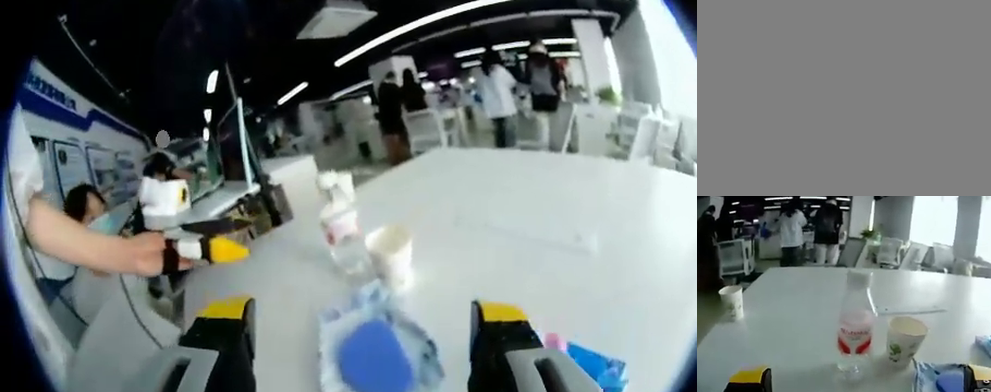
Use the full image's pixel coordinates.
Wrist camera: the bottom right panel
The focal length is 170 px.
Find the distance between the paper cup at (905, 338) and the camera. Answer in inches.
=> Depth: 10.3 in.
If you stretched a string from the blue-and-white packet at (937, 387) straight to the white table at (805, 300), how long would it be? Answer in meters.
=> It's about 0.455 m.
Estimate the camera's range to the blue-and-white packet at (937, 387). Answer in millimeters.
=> Close to 241 mm.
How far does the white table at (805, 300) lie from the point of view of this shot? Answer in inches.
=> Looks like 21.3 in.
